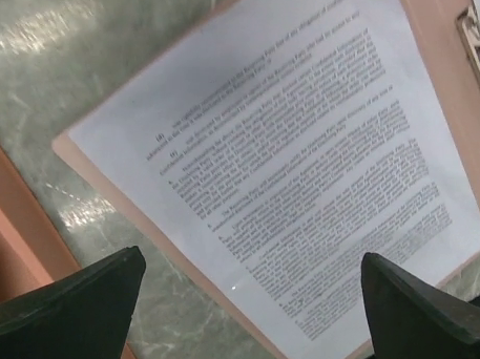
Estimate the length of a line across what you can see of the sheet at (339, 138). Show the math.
Actual span ~ 21.7 cm
Opposite edges: (189, 259), (425, 70)
Span in the image = sqrt((425 - 189)**2 + (259 - 70)**2) = 302 px
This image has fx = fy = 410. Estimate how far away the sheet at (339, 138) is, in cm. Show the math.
Distance from the camera = focal length * actual span / span in the image = 410 * 21.7 / 302 = 29.5 cm
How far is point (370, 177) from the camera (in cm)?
31.5
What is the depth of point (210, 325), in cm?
31.9
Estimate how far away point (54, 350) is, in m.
0.090
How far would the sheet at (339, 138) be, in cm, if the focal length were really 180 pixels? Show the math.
Distance from the camera = focal length * actual span / span in the image = 180 * 21.7 / 302 = 12.9 cm
